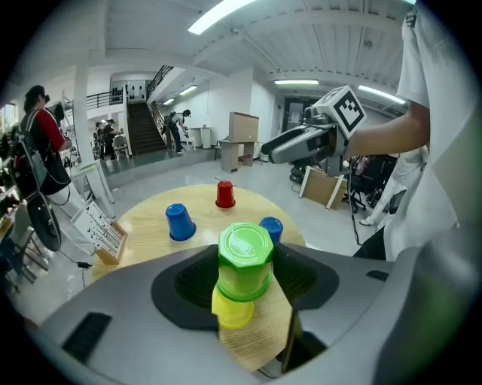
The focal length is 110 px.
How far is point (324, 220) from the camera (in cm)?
134.1
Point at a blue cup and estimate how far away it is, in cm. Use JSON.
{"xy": [181, 226], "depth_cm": 24.8}
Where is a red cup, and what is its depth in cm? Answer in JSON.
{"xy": [224, 201], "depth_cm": 37.7}
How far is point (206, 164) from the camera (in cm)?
314.1
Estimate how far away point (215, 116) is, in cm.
325.7
